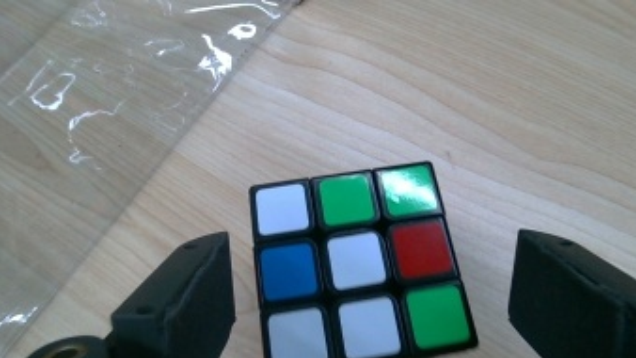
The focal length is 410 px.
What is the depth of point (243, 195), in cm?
18.1
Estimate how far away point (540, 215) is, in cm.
17.6
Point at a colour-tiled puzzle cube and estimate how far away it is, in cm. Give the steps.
Location: (360, 287)
Edge pixels: (258, 283), (453, 253)
Size in pixels = sqrt((453 - 258)^2 + (283 - 253)^2) = 197 px
Actual size ≈ 5.4 cm
Depth = focal length * actual size / size in pixels = 410 * 5.4 / 197 = 11.2 cm
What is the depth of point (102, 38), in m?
0.212
